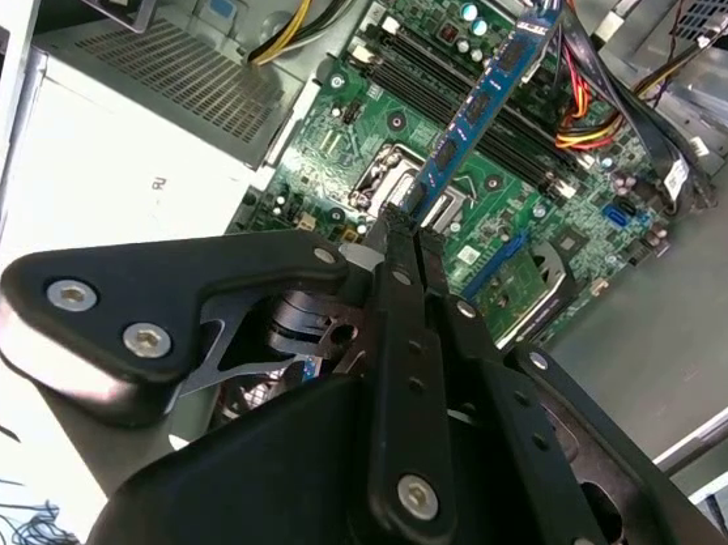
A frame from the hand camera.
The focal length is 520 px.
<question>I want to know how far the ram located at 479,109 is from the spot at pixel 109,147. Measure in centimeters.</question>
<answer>I'd say 13.0 centimeters.</answer>
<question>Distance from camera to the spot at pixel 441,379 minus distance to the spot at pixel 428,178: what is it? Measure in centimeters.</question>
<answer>Around -8.2 centimeters, I think.</answer>
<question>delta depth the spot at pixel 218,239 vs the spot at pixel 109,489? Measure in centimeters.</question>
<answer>Something like 3.9 centimeters.</answer>
